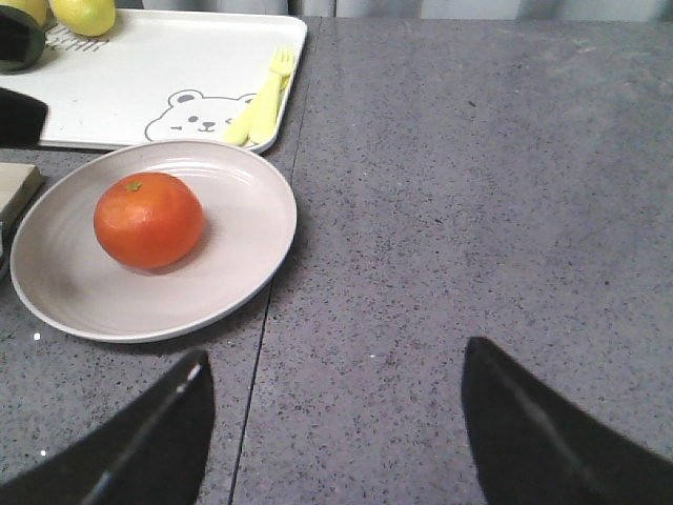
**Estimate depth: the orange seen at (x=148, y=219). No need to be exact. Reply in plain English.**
The depth of the orange seen at (x=148, y=219) is 35 cm.

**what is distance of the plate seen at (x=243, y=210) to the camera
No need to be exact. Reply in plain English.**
The plate seen at (x=243, y=210) lies at roughly 42 cm from the camera.

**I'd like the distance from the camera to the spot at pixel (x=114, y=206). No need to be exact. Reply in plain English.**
The depth of the spot at pixel (x=114, y=206) is 36 cm.

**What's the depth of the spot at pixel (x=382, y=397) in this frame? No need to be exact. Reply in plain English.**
The camera sees the spot at pixel (x=382, y=397) at a depth of 31 cm.

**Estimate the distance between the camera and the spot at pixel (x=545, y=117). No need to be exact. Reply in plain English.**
By my estimate, the spot at pixel (x=545, y=117) is 51 cm from the camera.

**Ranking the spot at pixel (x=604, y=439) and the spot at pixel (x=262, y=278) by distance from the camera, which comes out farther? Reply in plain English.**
Looking at the spot at pixel (x=604, y=439) and the spot at pixel (x=262, y=278), the one further back is the spot at pixel (x=262, y=278).

